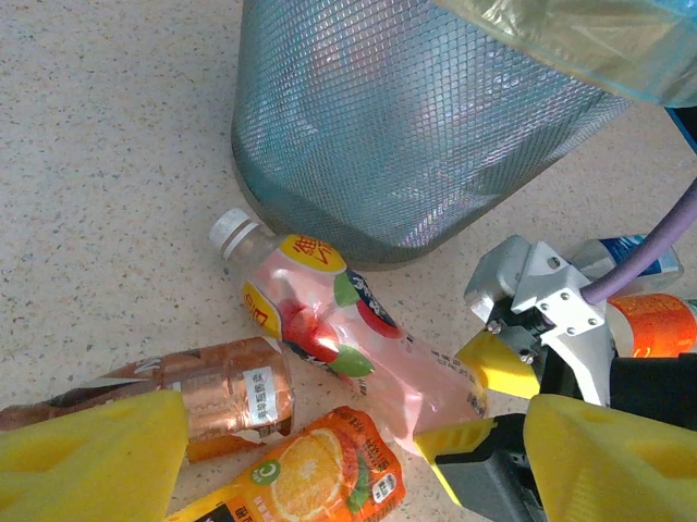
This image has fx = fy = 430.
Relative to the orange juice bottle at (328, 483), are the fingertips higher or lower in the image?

higher

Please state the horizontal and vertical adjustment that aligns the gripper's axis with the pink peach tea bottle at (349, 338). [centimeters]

left 0.3 centimeters; down 7.7 centimeters

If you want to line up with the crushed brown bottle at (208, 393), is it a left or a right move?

left

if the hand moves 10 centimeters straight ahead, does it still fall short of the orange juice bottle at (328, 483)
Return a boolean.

false

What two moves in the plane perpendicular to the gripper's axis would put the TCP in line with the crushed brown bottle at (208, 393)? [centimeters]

left 7.1 centimeters; down 7.8 centimeters

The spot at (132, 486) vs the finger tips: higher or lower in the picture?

lower

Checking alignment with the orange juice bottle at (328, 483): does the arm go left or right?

left

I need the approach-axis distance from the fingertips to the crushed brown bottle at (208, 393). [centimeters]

about 8.5 centimeters

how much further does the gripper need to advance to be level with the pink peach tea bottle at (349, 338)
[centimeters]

about 12.9 centimeters

